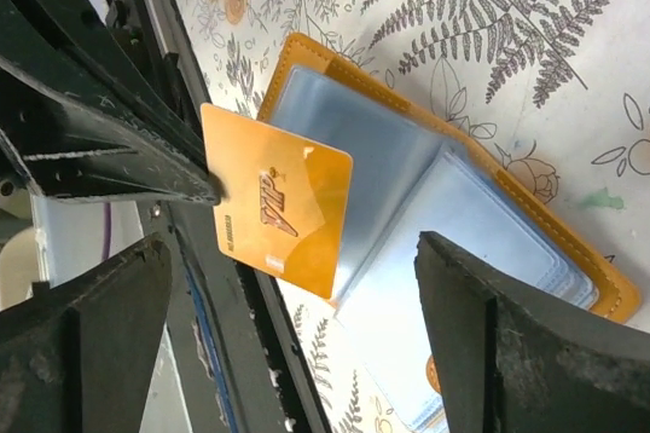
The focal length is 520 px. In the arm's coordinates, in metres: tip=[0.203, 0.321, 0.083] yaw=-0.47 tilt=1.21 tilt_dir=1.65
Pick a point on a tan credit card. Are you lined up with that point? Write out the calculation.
Tan credit card: pixel (282, 174)
Where the gripper would land if lowered straight down: (462, 229)
Error right in the image ≈ -0.021 m
Error up in the image ≈ 0.020 m
Image right, in the arm's axes = (cos(yaw), sin(yaw)) = (cos(-0.47), sin(-0.47)) = (0.892, -0.453)
Image up, in the arm's axes = (-sin(yaw), cos(yaw)) = (0.453, 0.892)
Move = error right · image right + error up · image up = -0.021 · (0.892, -0.453) + 0.020 · (0.453, 0.892) = (-0.010, 0.027) m
New position = tip + move = (0.203, 0.321) + (-0.010, 0.027) = (0.193, 0.348) m
Length of the move = √((-0.010)² + 0.027²) = 0.029 m
Lined up (within 0.02 m)? 0.029 ≥ 0.02, so no
